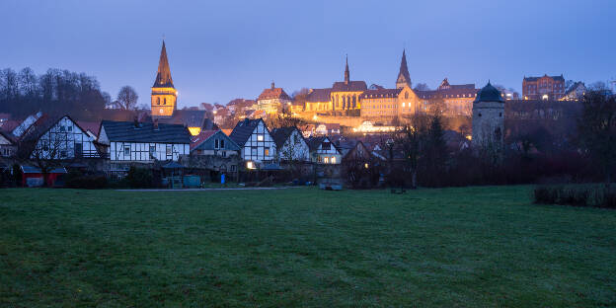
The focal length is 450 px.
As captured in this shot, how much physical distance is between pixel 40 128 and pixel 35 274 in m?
44.8

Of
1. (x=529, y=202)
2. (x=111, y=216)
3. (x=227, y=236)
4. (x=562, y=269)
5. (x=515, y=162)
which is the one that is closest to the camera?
(x=562, y=269)

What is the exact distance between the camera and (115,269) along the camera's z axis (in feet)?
28.4

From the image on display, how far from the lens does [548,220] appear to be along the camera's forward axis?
17.1 m

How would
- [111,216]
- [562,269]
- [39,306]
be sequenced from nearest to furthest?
[39,306] → [562,269] → [111,216]

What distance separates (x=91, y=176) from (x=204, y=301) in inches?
1088

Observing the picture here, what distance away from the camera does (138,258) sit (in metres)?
9.54

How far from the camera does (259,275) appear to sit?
8.55 m

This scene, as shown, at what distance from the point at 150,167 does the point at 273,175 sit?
1216 cm

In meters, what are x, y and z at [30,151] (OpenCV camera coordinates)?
(-23.01, -0.20, 37.56)

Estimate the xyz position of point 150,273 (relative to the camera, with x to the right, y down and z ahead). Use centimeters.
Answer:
(-293, 223, 844)

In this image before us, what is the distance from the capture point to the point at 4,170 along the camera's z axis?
35.0m

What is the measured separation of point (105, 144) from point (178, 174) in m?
10.4

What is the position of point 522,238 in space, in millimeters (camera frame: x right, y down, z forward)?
(6286, 2471, 13281)

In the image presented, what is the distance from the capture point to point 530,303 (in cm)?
747

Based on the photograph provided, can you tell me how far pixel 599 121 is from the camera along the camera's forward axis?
37469 mm

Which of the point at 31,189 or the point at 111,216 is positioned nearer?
the point at 111,216

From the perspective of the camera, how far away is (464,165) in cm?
4175

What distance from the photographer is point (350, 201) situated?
2348 centimetres

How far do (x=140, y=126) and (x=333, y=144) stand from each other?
2357cm

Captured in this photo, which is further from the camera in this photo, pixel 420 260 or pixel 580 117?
pixel 580 117

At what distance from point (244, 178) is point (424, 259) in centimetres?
3328

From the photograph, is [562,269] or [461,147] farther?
[461,147]
